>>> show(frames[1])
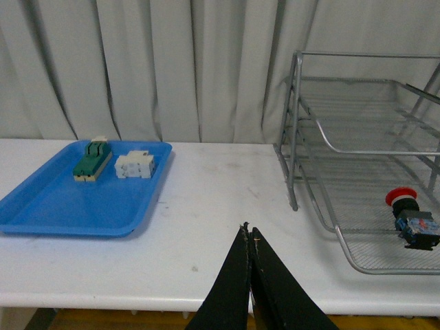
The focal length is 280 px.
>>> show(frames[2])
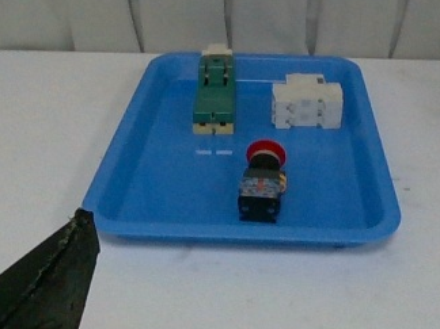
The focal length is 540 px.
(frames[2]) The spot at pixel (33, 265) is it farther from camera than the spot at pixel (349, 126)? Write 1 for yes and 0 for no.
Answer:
0
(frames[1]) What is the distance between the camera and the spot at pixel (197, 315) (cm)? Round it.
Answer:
The distance between the camera and the spot at pixel (197, 315) comes out to 6 cm.
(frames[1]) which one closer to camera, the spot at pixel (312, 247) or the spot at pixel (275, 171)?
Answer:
Of the spot at pixel (312, 247) and the spot at pixel (275, 171), the camera is closer to the spot at pixel (312, 247).
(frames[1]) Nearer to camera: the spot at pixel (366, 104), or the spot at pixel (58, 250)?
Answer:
Of the spot at pixel (366, 104) and the spot at pixel (58, 250), the camera is closer to the spot at pixel (58, 250).
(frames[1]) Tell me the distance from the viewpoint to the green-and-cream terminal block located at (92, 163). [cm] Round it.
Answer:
The green-and-cream terminal block located at (92, 163) is at a depth of 62 cm.
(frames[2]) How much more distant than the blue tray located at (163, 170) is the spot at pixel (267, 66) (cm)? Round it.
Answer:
Measured from the camera, the spot at pixel (267, 66) sits behind the blue tray located at (163, 170) by 13 cm.
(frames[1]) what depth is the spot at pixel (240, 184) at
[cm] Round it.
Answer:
The spot at pixel (240, 184) lies at roughly 60 cm from the camera.
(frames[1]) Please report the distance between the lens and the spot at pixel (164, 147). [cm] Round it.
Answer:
Looking through the camera, the spot at pixel (164, 147) is about 70 cm away.
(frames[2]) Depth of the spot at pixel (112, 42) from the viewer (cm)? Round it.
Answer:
From the look of it, the spot at pixel (112, 42) is 74 cm from the camera.
